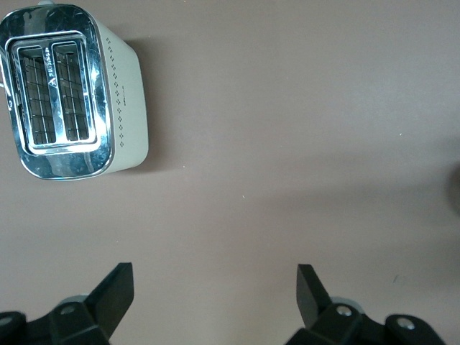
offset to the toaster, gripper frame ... left 23.8 cm; up 18.8 cm; forward 28.3 cm
